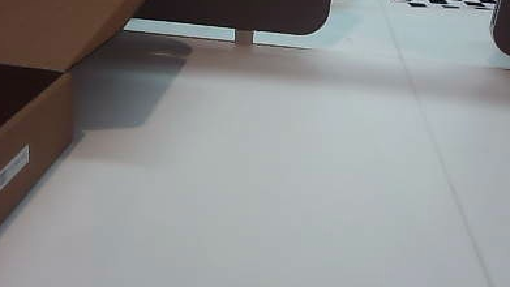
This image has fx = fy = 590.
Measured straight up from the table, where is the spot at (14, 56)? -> Approx. 6.2 cm
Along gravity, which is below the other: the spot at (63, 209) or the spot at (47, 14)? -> The spot at (63, 209)
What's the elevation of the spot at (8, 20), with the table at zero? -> Approx. 7.0 cm
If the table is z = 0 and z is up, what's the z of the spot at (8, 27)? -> Approx. 6.8 cm
